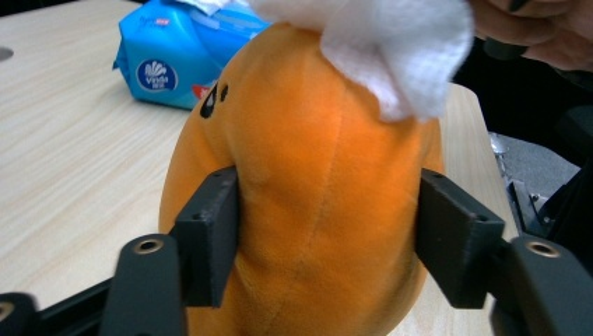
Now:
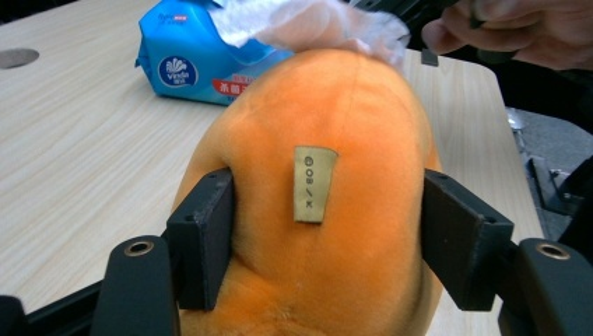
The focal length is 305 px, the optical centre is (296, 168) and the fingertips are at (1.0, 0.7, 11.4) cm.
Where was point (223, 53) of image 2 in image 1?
[204, 59]
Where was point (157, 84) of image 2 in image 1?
[135, 88]
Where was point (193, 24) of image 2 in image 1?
[175, 28]
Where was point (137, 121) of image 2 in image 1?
[111, 124]
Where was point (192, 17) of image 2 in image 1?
[174, 22]
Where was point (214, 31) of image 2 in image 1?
[196, 36]
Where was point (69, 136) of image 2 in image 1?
[34, 136]
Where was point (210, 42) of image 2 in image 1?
[191, 47]
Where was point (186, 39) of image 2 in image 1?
[167, 43]
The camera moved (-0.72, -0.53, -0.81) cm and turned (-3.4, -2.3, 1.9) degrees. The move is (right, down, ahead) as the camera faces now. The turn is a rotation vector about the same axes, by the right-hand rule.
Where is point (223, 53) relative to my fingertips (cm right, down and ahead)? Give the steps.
Match in image 1: (204, 59)
Lens distortion: small
Corrected for the turn = (204, 59) rotated by (3.4, 2.3, -1.9) degrees = (211, 43)
Shift in x = 211 - 223 = -12 px
Pixels from centre = 211 - 296 = -85 px
Depth = (focal length · move right - pixels from centre · move ahead) / shift = (305 · (-0.72) - (-85) · (-0.81)) / (-12) = (-219.6 - 68.85) / (-12) = -288.45 / (-12) = 24.0 cm
Right of the camera = (x - centre x) · depth / focal length = (223 - 296) · 24.0 / 305 = -5.7 cm
Down from the camera = (y - centre y) · depth / focal length = (53 - 168) · 24.0 / 305 = -9.0 cm
From the fingertips = (right, down, depth) - fingertips = (-5.7, -9.0, 24.0) - (1.0, 0.7, 11.4) = (-6.7, -9.7, 12.6) cm
Would closing now pinch that exact spot? no
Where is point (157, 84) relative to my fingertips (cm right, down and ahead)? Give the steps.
Match in image 1: (135, 88)
Lens distortion: small
Corrected for the turn = (135, 88) rotated by (3.4, 2.3, -1.9) degrees = (145, 75)
Shift in x = 145 - 157 = -12 px
Pixels from centre = 145 - 296 = -151 px
Depth = (focal length · move right - pixels from centre · move ahead) / shift = (305 · (-0.72) - (-151) · (-0.81)) / (-12) = (-219.6 - 122.31) / (-12) = -341.91 / (-12) = 28.5 cm
Right of the camera = (x - centre x) · depth / focal length = (157 - 296) · 28.5 / 305 = -13.0 cm
Down from the camera = (y - centre y) · depth / focal length = (84 - 168) · 28.5 / 305 = -7.8 cm
From the fingertips = (right, down, depth) - fingertips = (-13.0, -7.8, 28.5) - (1.0, 0.7, 11.4) = (-14.0, -8.5, 17.1) cm
Would closing now pinch that exact spot? no
